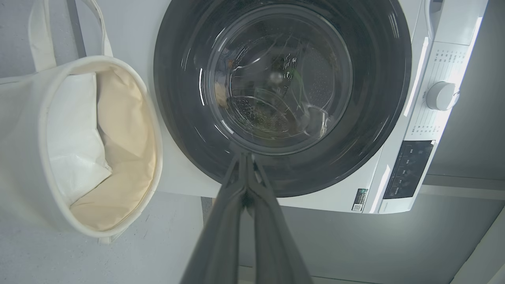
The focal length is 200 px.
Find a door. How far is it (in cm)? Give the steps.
Pixel: (375, 79)
Endpoints: (158, 98), (404, 98)
Span in pixels = 404 - 158 = 246 px
Actual span: about 48.6 cm
Distance from the camera = focal length * actual span / span in pixels = 200 * 48.6 / 246 = 39.5 cm
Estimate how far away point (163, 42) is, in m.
0.371
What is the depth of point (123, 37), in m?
0.413
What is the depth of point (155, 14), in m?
0.384
